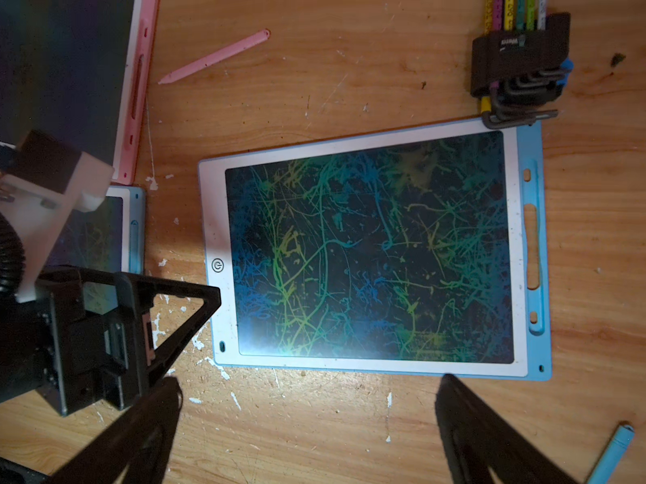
The slim pink plastic stylus at <214, 57> — depth in centimeters? No need to be exact. Format: JSON

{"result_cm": 25}

how far away is the surface at <418, 443> from the camera in this shot
(Unit: centimeters) No need to be exact. Format: JSON

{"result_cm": 24}

The scribbled dark screen at <370, 247> — depth in centimeters? No need to be exact. Format: JSON

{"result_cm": 23}

What distance is the surface at <403, 330> from the camera at in centimeters? No need to be exact. Format: JSON

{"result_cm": 23}

Is it more than 14 cm from the camera to the surface at <557, 462>? Format: JSON

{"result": true}

If I'm looking through this camera, how far away is the surface at <613, 230> in centimeters? No need to be exact. Format: JSON

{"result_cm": 20}

